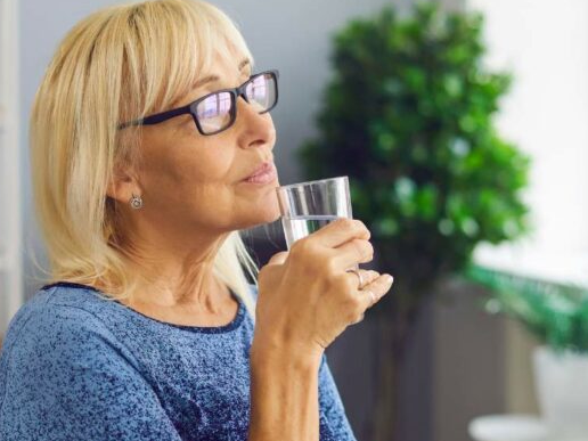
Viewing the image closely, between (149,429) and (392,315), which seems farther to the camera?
(392,315)

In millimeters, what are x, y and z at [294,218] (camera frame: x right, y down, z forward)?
(1, -2, 1278)

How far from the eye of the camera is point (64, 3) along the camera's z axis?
353cm

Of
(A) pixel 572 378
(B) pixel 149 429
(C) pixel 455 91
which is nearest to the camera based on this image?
(B) pixel 149 429

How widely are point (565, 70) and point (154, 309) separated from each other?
2.77m

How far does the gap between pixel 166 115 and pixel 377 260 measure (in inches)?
100

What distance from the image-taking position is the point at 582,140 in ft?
13.1

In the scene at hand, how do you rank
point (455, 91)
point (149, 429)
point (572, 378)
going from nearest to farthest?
point (149, 429), point (572, 378), point (455, 91)

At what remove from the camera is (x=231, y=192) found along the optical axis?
142 centimetres

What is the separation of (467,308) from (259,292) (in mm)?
2780

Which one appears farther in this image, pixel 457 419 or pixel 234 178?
pixel 457 419

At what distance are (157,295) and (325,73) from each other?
2.59 m

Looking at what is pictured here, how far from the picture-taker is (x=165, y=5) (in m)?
1.42

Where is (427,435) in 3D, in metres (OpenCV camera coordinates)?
(0.40, 0.65, 4.28)

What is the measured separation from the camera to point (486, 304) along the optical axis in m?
3.50

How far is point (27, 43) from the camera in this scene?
370cm

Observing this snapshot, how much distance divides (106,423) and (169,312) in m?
0.23

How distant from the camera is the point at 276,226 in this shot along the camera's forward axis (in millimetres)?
2288

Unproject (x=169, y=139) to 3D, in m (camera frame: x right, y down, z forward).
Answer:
(-0.12, -0.08, 1.42)

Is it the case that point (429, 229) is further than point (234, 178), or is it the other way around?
point (429, 229)

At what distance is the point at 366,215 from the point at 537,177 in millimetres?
642

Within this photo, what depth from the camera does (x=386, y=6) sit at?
3.74 m

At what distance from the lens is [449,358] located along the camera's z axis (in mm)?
4143
